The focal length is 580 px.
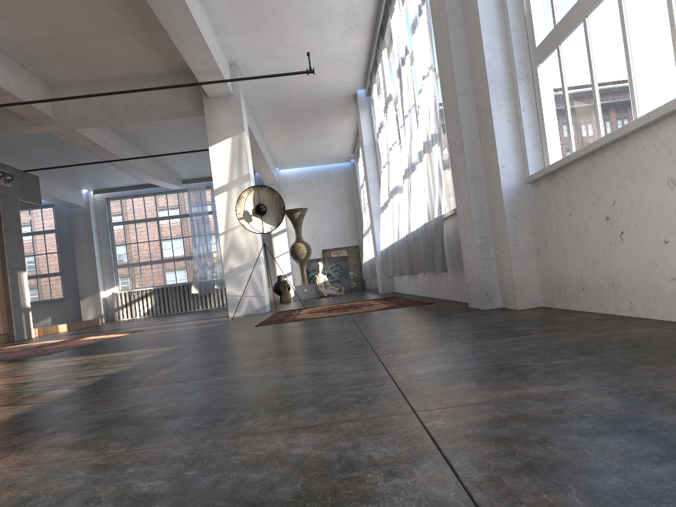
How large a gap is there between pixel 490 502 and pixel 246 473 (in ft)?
1.61

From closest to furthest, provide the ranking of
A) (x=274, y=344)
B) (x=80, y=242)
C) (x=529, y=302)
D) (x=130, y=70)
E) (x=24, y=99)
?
1. (x=274, y=344)
2. (x=529, y=302)
3. (x=24, y=99)
4. (x=130, y=70)
5. (x=80, y=242)

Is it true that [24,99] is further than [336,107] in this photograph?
No

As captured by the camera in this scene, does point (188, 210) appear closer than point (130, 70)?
No

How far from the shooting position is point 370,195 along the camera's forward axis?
37.4 ft

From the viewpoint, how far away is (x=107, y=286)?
17.7 meters

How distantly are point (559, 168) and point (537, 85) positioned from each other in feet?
2.61

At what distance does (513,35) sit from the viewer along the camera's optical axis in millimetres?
3897

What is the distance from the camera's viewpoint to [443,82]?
4699mm

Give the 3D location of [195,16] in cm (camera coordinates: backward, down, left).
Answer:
(-667, -285, 191)

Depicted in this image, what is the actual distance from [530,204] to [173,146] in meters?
11.5

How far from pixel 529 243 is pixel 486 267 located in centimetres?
45

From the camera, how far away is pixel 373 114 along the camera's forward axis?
37.3ft

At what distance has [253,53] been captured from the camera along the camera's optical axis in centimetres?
893

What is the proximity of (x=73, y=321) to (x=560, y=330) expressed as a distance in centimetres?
1791

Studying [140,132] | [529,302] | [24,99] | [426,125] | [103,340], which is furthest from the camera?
[140,132]

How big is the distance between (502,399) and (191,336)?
4.55 meters

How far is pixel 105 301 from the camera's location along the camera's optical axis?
1773 cm

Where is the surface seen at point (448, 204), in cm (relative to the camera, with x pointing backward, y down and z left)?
(-617, -65, -90)

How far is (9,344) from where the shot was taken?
915cm

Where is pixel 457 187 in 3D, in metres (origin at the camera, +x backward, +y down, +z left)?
(-4.65, -0.62, -0.75)

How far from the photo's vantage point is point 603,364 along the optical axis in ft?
5.67

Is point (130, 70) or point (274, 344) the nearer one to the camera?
point (274, 344)
